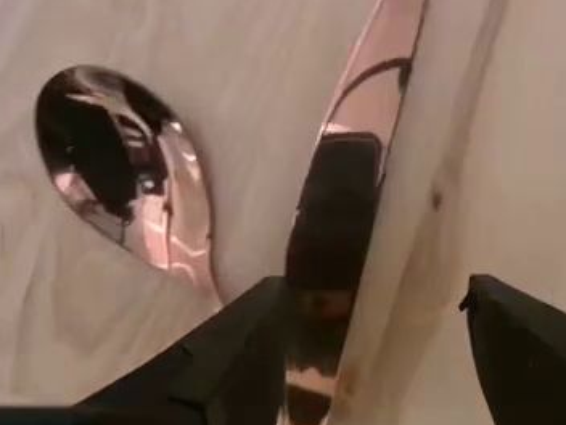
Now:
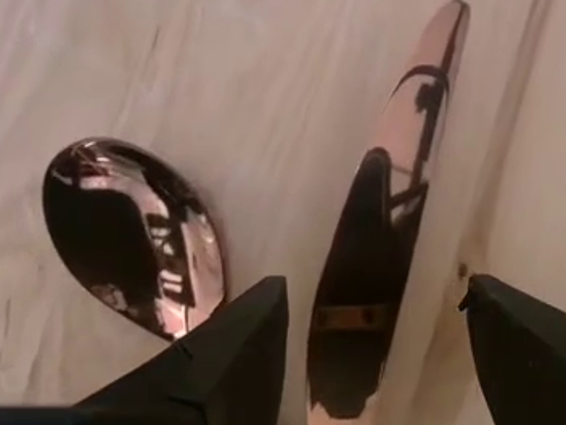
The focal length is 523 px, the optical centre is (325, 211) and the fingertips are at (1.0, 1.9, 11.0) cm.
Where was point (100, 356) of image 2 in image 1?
[91, 279]
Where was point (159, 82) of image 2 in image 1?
[148, 21]
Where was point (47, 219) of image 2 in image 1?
[39, 143]
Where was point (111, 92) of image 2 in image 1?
[101, 30]
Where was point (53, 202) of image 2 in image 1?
[45, 126]
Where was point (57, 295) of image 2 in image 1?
[49, 218]
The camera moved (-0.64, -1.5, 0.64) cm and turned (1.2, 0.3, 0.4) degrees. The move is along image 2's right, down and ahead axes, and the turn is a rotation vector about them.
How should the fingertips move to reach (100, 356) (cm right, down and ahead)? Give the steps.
Same point in image 1: (91, 279)
Lens distortion: small
Corrected for the turn = (91, 279) rotated by (-1.2, -0.3, -0.4) degrees = (88, 292)
Disparity in y = 292 - 356 = -64 px
Pixels from centre = 292 - 211 = 81 px
Depth = (focal length * move down - pixels from centre * move ahead) / disparity = (523 * (-1.5) - 81 * 0.64) / (-64) = (-784.5 - 51.84) / (-64) = -836.34 / (-64) = 13.1 cm
Right of the camera = (x - centre x) * depth / focal length = (100 - 325) * 13.1 / 523 = -5.6 cm
Down from the camera = (y - centre y) * depth / focal length = (356 - 211) * 13.1 / 523 = 3.6 cm
Offset = (right, down, depth) - fingertips = (-5.6, 3.6, 13.1) - (1.0, 1.9, 11.0) = (-6.6, 1.7, 2.1) cm
Would closing now pinch that exact spot? no
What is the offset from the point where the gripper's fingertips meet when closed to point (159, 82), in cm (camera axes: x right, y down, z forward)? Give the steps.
Same point in image 1: (148, 21)
Lens distortion: small
Corrected for the turn = (148, 21) rotated by (-1.2, -0.3, -0.4) degrees = (145, 34)
Disparity in y = 34 - 82 = -48 px
Pixels from centre = 34 - 211 = -177 px
Depth = (focal length * move down - pixels from centre * move ahead) / disparity = (523 * (-1.5) - (-177) * 0.64) / (-48) = (-784.5 - (-113.28)) / (-48) = -671.22 / (-48) = 14.0 cm
Right of the camera = (x - centre x) * depth / focal length = (159 - 325) * 14.0 / 523 = -4.4 cm
Down from the camera = (y - centre y) * depth / focal length = (82 - 211) * 14.0 / 523 = -3.5 cm
Offset = (right, down, depth) - fingertips = (-4.4, -3.5, 14.0) - (1.0, 1.9, 11.0) = (-5.4, -5.4, 3.0) cm
Would closing now pinch that exact spot? no
